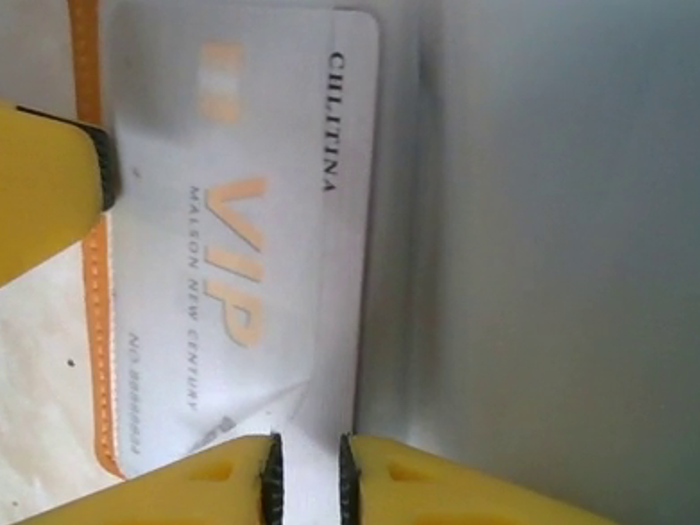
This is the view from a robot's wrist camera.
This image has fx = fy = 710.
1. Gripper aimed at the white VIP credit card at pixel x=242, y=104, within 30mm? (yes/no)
no
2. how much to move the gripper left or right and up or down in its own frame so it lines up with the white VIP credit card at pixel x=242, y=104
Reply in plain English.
The gripper should go 10mm to the left and 42mm up.
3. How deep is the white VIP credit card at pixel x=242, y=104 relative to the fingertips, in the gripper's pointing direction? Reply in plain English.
Approx. 25mm.
